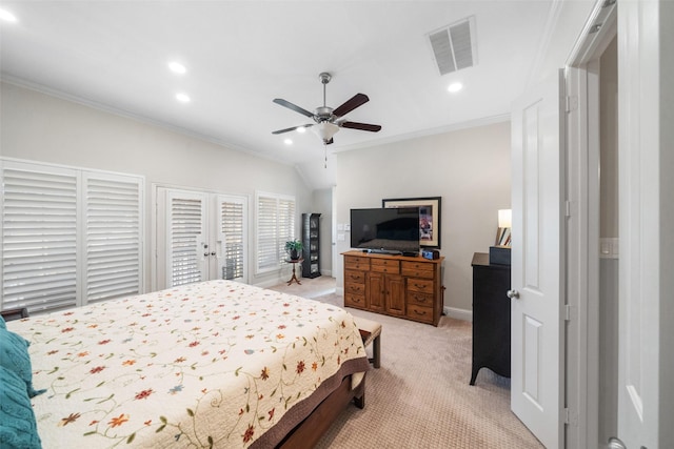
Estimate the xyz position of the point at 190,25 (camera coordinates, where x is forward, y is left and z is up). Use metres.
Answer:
(1.73, 1.07, 1.45)

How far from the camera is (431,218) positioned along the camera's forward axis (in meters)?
3.64

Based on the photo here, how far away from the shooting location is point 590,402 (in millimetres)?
1269

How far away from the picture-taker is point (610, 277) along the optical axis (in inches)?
49.1

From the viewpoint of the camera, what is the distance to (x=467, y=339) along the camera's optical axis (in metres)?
2.81

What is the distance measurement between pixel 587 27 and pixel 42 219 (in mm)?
4488

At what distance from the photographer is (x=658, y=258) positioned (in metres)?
0.39

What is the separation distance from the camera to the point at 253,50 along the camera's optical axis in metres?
1.97

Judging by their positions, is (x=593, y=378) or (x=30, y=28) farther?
(x=30, y=28)

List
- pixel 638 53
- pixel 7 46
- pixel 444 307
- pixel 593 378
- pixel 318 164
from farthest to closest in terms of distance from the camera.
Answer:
pixel 318 164 > pixel 444 307 > pixel 7 46 > pixel 593 378 > pixel 638 53

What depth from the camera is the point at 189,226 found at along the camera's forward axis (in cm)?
371

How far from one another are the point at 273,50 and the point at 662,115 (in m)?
2.29

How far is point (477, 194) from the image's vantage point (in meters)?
3.32

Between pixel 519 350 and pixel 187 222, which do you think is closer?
pixel 519 350

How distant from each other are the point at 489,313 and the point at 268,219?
4.21 m

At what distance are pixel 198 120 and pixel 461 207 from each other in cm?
391

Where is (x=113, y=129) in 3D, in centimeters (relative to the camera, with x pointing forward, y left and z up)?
(295, 277, 117)

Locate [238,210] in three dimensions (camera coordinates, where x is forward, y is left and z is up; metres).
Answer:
(4.43, 1.83, 0.26)

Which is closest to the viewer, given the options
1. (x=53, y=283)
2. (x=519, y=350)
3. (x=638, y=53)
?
(x=638, y=53)

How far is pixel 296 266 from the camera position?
571 cm

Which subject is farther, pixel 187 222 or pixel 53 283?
pixel 187 222

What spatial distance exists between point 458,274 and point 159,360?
3.51 metres

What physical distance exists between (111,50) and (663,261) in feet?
10.7
